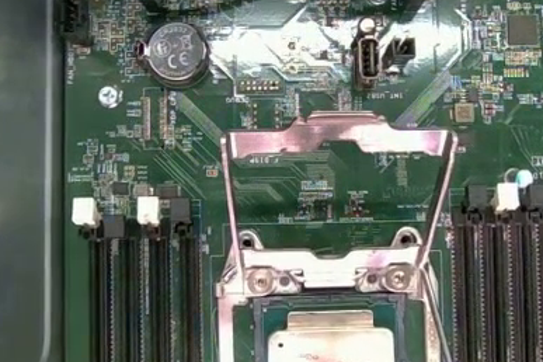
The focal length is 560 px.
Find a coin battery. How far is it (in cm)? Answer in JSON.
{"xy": [176, 52], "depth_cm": 18.9}
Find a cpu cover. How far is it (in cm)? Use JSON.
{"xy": [337, 135], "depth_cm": 14.1}
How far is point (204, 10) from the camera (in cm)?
19.6
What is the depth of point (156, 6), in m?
0.19
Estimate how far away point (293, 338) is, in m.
0.18
